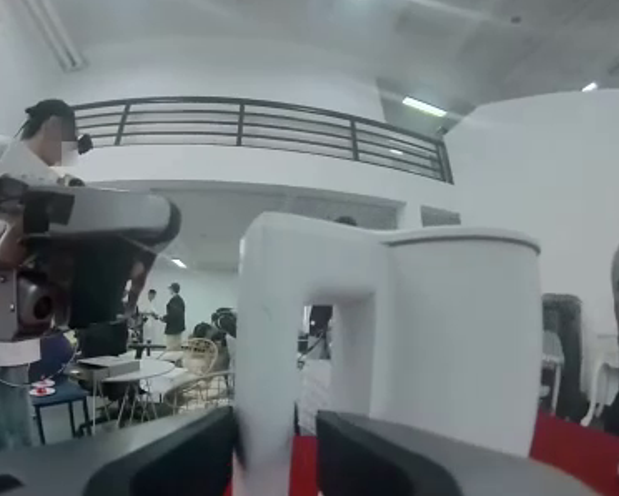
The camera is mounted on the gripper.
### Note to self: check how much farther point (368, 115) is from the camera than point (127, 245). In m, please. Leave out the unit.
3.13

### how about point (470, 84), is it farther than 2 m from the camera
yep

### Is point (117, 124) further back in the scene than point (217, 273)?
nope

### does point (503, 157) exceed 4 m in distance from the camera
nope

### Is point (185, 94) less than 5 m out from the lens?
yep

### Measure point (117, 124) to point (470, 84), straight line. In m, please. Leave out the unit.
5.56

